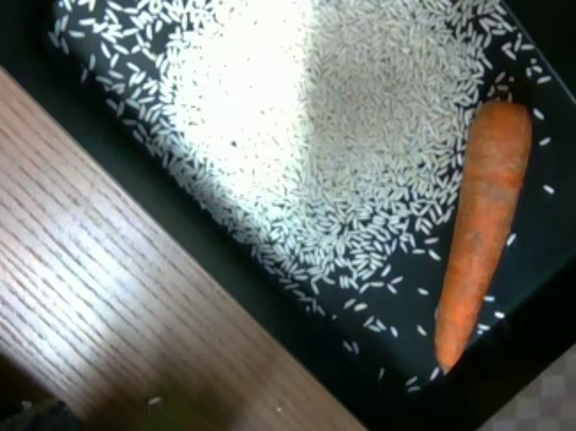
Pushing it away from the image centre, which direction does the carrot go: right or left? Right.
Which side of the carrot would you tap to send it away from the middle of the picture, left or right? Left.
